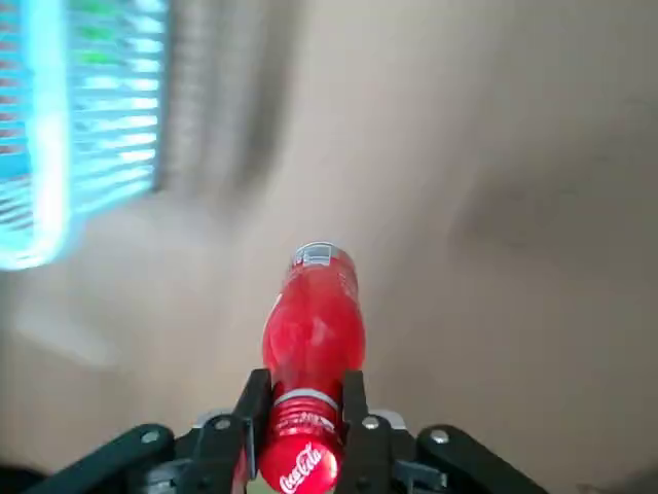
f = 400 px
(1) Let me know the depth of the point at x=287, y=430. I need it in cm.
Solution: 12 centimeters
(2) How far off is the point at x=46, y=30 from the point at x=590, y=104 in cm?
Solution: 46 centimeters
(3) how far apart the point at x=499, y=164 and the point at x=287, y=430
I need it in cm.
Solution: 37 centimeters
(4) Out of the point at x=499, y=164 and the point at x=46, y=30, which one is the farther away?
Solution: the point at x=499, y=164
(5) Let me know the depth of the point at x=397, y=373. I need it in cm.
Solution: 51 centimeters
(6) How far away from the viewer does the point at x=590, y=104 sit in cm?
Solution: 38 centimeters
(7) what depth is the point at x=372, y=272 at
I need it in cm.
Solution: 47 centimeters
(8) Range to the point at x=194, y=172 in cm?
Solution: 48 centimeters
